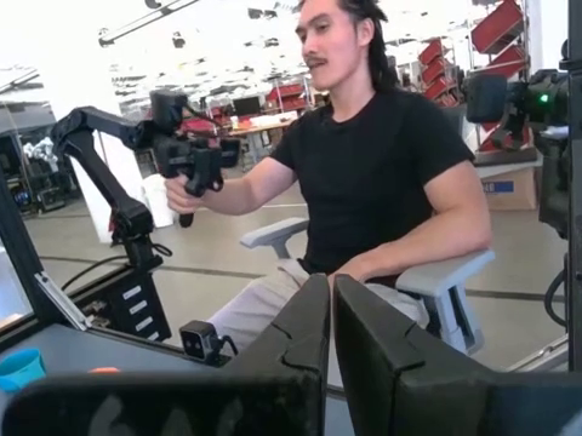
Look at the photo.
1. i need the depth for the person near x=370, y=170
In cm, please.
roughly 74.5cm
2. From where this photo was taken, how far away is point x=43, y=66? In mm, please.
roughly 3487mm
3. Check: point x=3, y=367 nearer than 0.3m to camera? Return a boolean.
false
